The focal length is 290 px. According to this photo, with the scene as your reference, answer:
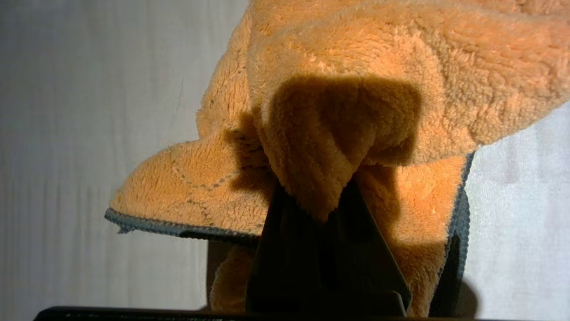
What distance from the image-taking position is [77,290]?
0.182 meters

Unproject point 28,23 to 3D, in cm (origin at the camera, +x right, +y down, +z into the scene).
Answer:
(-16.1, -8.7, 18.0)

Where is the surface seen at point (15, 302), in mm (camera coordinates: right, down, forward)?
(-179, 92, 191)

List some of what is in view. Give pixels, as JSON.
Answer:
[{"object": "fuzzy cloth", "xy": [356, 88]}]

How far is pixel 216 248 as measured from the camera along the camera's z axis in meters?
0.162

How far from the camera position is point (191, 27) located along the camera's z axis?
0.529 ft

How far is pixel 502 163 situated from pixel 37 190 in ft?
0.874

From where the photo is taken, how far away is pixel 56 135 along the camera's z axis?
0.179m

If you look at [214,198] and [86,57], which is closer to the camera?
[214,198]

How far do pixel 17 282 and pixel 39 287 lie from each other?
0.66 inches

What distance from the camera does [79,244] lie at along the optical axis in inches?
7.07

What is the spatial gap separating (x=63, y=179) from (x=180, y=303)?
0.106 metres

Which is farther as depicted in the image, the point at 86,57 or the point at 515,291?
the point at 86,57

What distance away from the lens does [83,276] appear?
0.592ft

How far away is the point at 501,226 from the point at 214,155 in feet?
0.464

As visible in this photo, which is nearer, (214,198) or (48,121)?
(214,198)

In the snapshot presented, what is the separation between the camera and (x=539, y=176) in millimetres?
135

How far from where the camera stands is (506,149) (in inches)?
5.38
